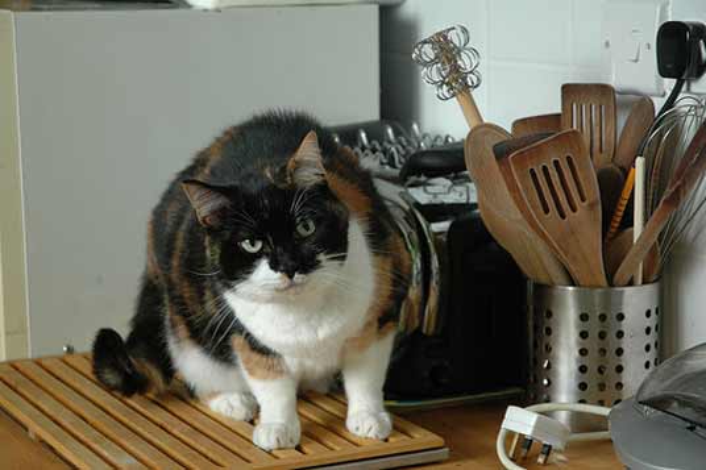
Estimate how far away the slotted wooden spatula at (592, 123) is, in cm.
185.3
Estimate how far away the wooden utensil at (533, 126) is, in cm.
186.7
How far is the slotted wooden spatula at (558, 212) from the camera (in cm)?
173.2
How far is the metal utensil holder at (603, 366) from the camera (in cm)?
178.7
